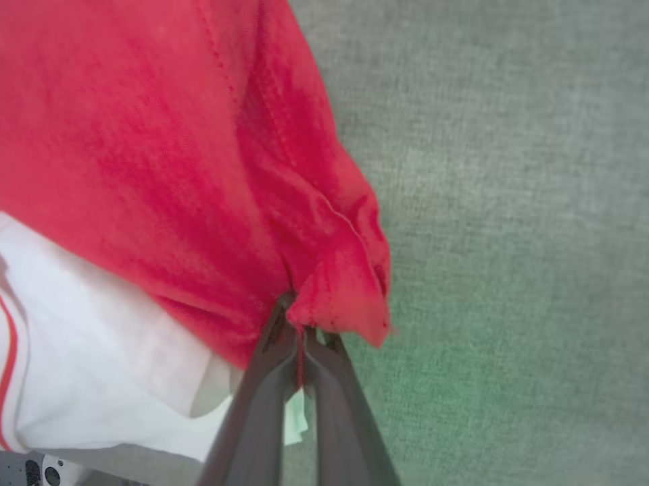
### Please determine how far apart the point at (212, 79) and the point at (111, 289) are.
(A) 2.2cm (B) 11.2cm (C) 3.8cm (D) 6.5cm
D

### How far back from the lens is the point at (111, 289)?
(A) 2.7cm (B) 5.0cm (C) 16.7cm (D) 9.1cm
D

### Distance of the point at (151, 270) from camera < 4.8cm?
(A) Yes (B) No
B

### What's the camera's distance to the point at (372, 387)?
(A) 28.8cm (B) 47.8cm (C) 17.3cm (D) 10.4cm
D

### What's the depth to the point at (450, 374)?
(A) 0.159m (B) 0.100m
B

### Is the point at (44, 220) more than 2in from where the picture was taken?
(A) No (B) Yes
B

